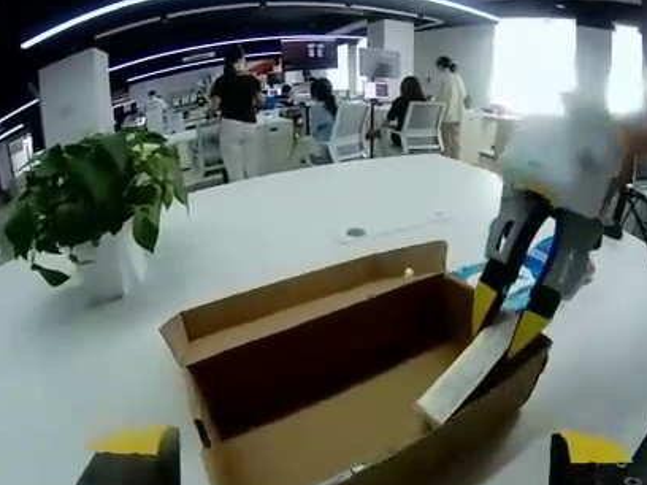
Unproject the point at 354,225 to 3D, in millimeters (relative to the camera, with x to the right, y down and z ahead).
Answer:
(65, -35, 705)

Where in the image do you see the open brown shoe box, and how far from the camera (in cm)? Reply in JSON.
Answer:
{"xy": [367, 466], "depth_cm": 16.3}

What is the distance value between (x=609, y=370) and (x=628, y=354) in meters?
0.059

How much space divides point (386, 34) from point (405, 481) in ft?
20.831

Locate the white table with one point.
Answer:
(34, 374)

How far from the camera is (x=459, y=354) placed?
348 mm

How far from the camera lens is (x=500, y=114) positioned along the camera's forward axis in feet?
13.452

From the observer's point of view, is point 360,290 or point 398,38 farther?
point 398,38

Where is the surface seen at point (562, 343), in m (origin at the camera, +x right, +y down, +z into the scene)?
(0.310, 0.126, 0.341)

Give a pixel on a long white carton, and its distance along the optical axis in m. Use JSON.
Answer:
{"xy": [465, 374], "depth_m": 0.231}

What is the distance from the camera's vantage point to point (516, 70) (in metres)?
4.013

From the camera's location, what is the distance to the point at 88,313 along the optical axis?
1.613 feet

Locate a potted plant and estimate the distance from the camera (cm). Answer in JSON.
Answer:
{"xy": [97, 192], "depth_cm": 39.7}

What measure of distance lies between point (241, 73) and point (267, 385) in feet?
9.142

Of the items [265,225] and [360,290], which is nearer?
[360,290]

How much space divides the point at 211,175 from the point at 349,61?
401.0cm

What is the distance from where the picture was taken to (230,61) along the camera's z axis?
248.4 cm

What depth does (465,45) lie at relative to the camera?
4.711 metres

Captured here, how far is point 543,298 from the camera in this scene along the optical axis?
0.677ft

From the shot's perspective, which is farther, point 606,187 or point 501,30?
point 501,30

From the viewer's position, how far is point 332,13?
5066 mm
